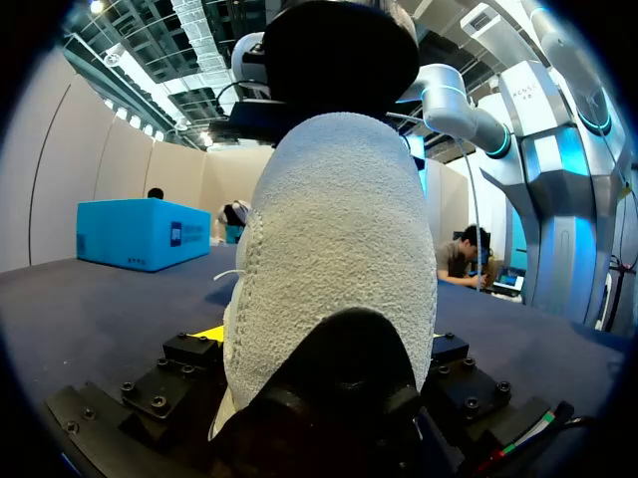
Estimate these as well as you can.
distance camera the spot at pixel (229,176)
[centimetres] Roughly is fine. roughly 236 centimetres
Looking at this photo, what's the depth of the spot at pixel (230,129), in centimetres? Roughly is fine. roughly 11 centimetres
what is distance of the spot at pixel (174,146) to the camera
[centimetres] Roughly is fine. roughly 197 centimetres
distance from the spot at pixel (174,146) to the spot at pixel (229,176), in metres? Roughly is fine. roughly 0.87 metres
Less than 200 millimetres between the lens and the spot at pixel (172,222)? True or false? false
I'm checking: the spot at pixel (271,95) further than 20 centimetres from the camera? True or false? false
